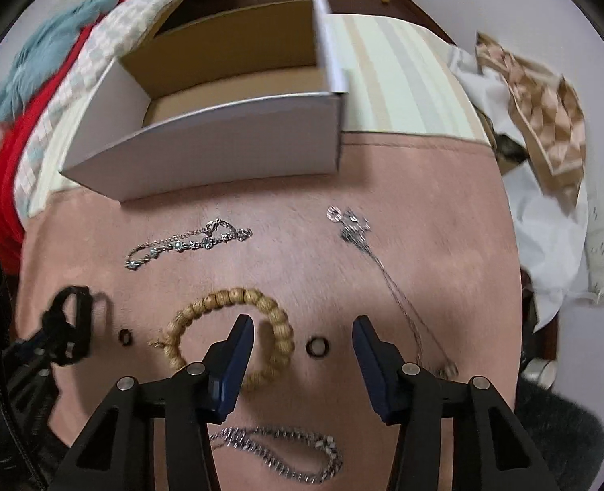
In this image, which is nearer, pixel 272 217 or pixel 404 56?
pixel 272 217

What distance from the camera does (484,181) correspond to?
144 mm

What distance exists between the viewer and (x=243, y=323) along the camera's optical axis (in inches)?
4.24

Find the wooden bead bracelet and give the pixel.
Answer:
(278, 316)

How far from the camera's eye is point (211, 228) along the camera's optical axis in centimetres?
15.3

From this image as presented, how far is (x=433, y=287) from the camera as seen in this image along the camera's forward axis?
0.438ft

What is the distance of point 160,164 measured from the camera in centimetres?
12.7

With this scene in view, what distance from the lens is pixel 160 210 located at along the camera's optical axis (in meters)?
0.161

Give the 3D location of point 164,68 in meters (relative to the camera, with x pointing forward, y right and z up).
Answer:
(0.157, -0.125, 0.164)

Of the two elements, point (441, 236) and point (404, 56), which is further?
point (404, 56)

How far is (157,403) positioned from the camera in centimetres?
5.9

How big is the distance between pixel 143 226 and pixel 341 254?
0.146 m

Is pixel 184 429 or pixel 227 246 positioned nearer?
pixel 184 429

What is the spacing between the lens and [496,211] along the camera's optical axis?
139mm

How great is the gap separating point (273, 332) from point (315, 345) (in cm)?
2.5

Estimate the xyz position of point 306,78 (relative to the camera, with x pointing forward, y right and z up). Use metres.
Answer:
(0.171, 0.004, 0.138)

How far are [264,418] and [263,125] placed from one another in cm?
16.5

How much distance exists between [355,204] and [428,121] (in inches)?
3.83
